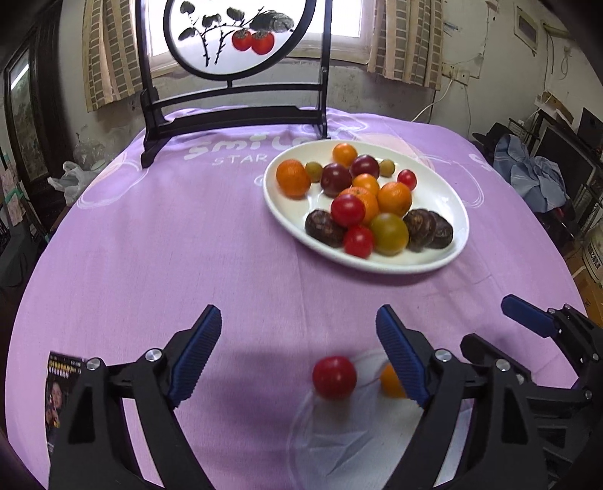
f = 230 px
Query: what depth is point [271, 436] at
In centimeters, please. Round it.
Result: roughly 12 centimeters
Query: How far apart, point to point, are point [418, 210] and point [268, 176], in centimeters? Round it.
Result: roughly 17 centimeters
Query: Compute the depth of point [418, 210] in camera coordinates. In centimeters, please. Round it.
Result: roughly 21 centimeters
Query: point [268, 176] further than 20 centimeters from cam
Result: yes
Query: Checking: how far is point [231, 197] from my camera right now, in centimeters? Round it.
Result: roughly 28 centimeters
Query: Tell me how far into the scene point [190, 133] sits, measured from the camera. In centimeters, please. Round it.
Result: roughly 42 centimeters
